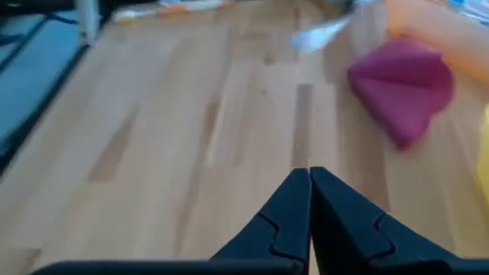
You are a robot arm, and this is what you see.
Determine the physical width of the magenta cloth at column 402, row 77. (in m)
Roughly 0.094 m.

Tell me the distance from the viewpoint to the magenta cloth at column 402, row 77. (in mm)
Roughly 392 mm.

